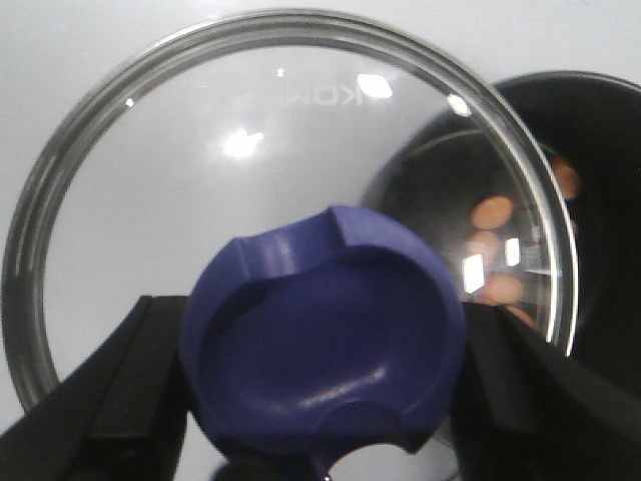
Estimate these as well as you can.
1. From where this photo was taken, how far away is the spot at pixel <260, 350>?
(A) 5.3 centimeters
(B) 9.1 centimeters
(B) 9.1 centimeters
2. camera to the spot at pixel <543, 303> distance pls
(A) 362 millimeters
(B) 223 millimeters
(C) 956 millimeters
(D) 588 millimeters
(B) 223 millimeters
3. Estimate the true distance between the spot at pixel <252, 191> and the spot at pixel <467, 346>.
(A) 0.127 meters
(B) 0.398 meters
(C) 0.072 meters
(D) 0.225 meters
(D) 0.225 meters
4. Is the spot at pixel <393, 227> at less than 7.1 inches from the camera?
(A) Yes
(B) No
(A) Yes
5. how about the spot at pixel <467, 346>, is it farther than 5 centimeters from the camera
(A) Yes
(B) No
(A) Yes
